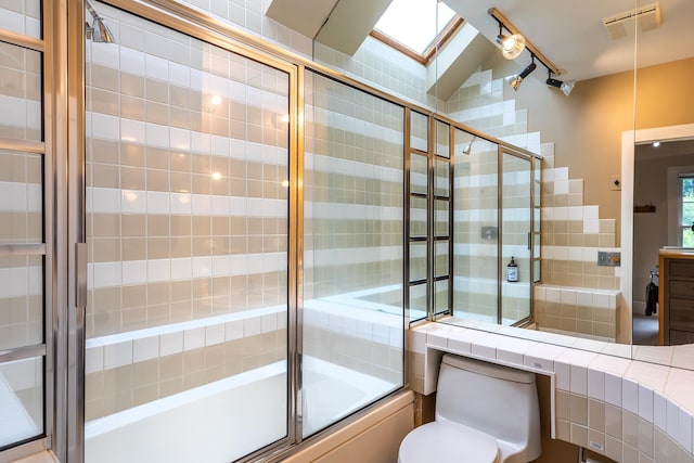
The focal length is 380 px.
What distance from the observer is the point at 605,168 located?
1943mm

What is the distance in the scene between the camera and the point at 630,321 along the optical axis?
1798 mm

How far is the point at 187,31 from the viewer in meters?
1.33

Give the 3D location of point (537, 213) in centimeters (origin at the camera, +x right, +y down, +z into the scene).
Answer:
(113, -11, 223)

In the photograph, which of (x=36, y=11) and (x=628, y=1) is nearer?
(x=36, y=11)

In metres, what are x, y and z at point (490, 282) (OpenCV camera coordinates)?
(0.97, 0.34, 2.55)

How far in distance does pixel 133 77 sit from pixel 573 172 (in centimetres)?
224

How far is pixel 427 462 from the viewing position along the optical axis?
4.95 ft

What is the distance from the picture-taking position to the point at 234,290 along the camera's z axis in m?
2.04

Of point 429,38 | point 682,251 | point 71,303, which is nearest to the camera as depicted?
point 71,303

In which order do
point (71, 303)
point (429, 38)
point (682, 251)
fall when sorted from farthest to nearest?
point (429, 38)
point (682, 251)
point (71, 303)

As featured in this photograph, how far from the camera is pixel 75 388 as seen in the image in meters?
1.06

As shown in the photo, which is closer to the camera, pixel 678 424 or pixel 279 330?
pixel 678 424

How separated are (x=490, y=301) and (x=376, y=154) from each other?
1235 mm

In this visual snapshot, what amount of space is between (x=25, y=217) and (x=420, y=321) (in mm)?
1818

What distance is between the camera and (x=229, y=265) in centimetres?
202

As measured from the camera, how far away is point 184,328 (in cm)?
189

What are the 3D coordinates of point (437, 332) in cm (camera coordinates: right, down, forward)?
(48, 53, 199)

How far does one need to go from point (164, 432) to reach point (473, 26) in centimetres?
274

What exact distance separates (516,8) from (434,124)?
0.71 metres

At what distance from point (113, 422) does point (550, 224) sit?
2.38m

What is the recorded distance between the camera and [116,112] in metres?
1.58
